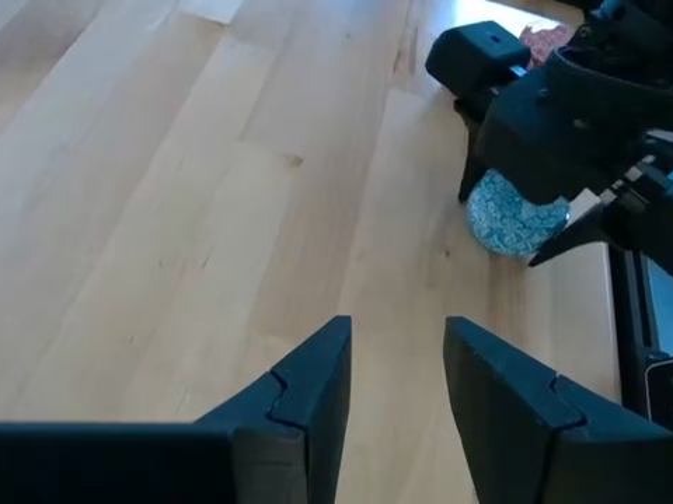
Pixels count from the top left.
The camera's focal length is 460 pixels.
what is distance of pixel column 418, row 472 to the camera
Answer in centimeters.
Pixel column 418, row 472 appears at a camera distance of 23.6 cm.
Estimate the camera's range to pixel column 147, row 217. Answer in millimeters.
The distance between the lens and pixel column 147, row 217 is 283 mm.
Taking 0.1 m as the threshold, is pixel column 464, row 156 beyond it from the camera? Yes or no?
Yes.
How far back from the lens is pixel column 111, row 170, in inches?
Pixel column 111, row 170 lies at roughly 11.6 in from the camera.
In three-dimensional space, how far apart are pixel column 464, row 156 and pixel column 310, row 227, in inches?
Taking depth into account, pixel column 464, row 156 and pixel column 310, row 227 are 5.6 in apart.
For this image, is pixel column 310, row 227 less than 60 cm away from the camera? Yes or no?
Yes.
